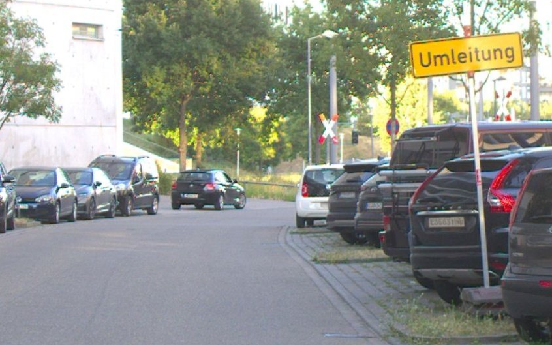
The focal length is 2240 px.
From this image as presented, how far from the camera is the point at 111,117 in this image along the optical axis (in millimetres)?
76383

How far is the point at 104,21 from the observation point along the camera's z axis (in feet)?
251

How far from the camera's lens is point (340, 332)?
21.3 meters

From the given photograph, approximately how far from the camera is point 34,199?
2229 inches

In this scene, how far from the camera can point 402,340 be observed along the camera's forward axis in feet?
67.2
